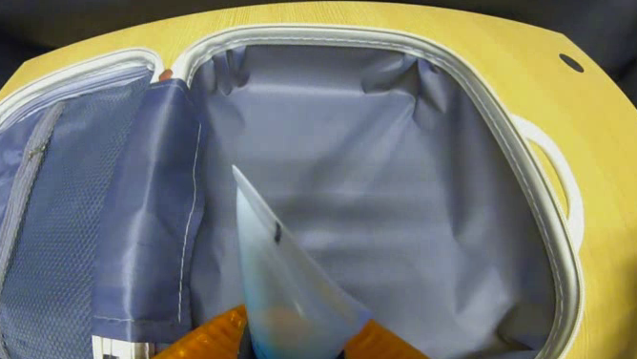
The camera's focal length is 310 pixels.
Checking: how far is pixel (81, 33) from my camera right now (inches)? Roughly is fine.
~13 inches
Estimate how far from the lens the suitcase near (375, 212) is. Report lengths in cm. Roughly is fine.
~20 centimetres
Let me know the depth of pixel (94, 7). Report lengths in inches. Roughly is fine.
~11 inches
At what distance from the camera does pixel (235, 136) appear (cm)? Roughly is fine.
~22 centimetres
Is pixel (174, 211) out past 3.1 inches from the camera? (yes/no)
yes
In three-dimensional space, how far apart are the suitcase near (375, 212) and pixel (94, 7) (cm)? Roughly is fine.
~49 centimetres
